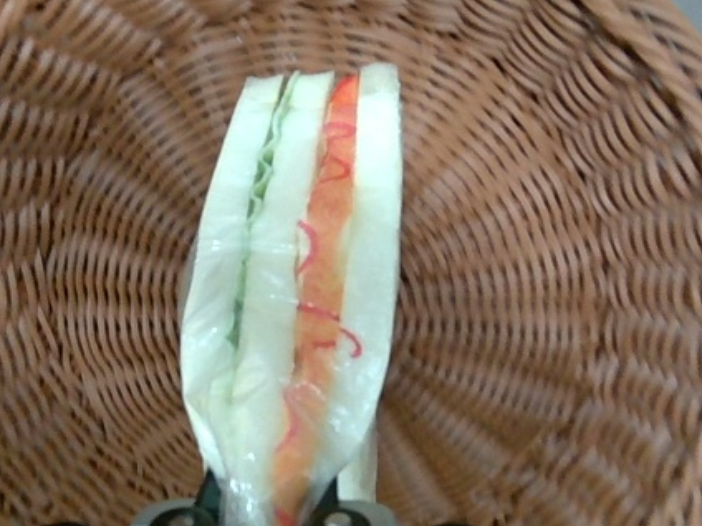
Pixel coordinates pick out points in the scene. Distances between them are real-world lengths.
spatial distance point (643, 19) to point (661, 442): 5 inches.
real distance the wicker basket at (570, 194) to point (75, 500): 9 inches.
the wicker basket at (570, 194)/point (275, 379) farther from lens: The wicker basket at (570, 194).
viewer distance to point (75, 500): 10 inches.
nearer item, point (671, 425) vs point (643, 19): Point (643, 19).
